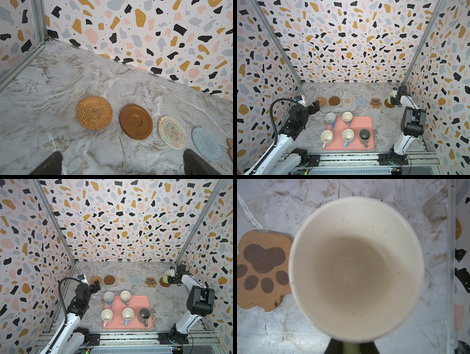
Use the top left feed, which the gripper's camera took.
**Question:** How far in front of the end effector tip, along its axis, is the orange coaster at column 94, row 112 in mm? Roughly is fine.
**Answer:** 233 millimeters in the pointing direction.

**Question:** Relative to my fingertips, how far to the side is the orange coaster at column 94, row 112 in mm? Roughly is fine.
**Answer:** 77 millimeters left.

